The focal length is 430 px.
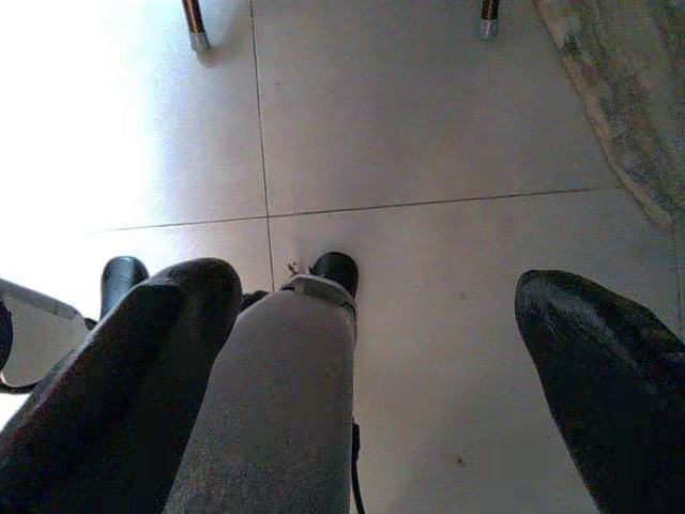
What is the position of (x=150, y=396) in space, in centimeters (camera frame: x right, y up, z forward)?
(-2.8, -2.1, 6.3)

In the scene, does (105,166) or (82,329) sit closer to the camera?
(82,329)

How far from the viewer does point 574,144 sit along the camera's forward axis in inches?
23.36

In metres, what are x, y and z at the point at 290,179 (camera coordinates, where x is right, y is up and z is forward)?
(-0.073, 0.101, 0.604)

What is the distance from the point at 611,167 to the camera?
597mm

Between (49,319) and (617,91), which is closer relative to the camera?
(49,319)

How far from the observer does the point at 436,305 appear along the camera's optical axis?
0.604m

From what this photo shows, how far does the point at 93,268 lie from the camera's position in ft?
2.014

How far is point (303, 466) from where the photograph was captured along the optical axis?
0.106m

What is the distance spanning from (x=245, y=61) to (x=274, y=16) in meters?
0.072

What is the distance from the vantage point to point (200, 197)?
0.609 m

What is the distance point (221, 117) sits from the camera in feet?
1.956

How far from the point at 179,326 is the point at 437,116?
0.575 m

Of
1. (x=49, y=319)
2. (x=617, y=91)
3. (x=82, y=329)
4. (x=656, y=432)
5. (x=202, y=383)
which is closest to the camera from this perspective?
(x=656, y=432)

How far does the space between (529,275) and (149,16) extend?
0.668 metres

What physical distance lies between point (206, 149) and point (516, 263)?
18.12 inches

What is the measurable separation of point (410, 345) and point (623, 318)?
55.3 cm

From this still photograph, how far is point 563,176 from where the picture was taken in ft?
1.965

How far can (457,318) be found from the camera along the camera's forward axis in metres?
0.604

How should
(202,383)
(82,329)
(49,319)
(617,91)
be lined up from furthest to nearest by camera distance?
(617,91) → (82,329) → (49,319) → (202,383)

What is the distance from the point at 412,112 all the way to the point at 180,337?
56.7 centimetres

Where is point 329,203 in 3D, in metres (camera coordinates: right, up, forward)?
(-0.019, 0.067, 0.603)

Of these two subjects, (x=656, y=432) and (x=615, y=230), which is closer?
(x=656, y=432)
